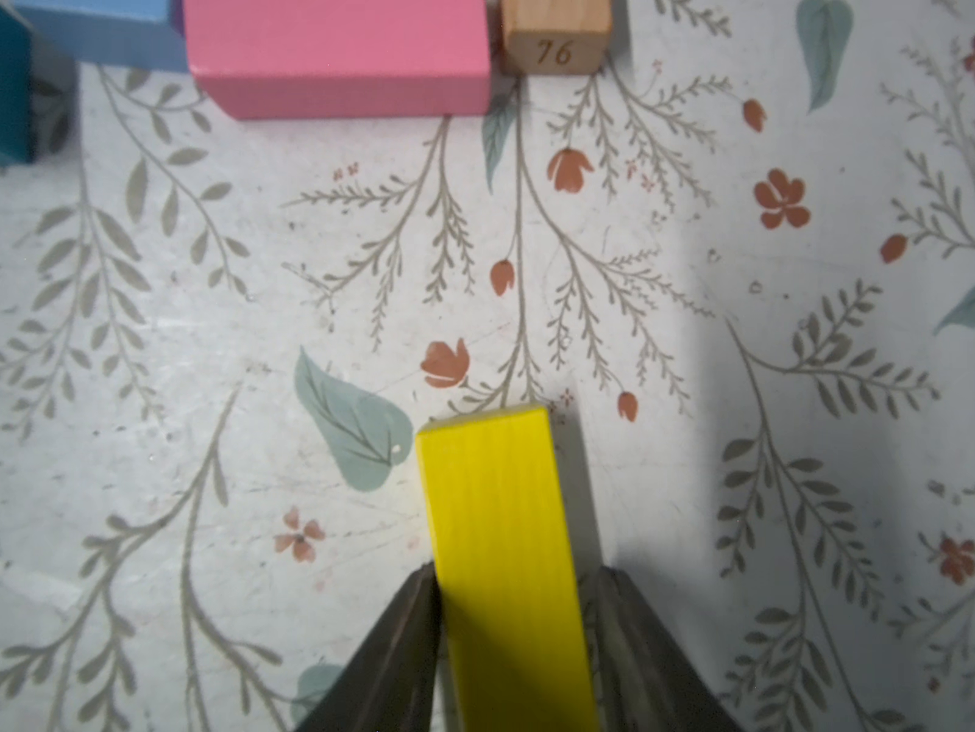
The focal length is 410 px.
Pick the item nearer the photo's left edge: the yellow block at pixel <485, 459> or the light blue block at pixel <108, 32>?

the light blue block

Someone named the side of the tan block at pixel <554, 32> that the light blue block at pixel <108, 32> is on and got it right. Which side did they name, right or left?

left

In Hebrew reading order, which of the pink block at pixel <290, 59> or the tan block at pixel <554, 32> would be read last?

the pink block

After a left-right flip of the image, is the pink block at pixel <290, 59> to the left or right of the yellow block at pixel <485, 459>?

right

Treated as a south-up map, would the pink block at pixel <290, 59> lie to the north of the yellow block at pixel <485, 459>?

no

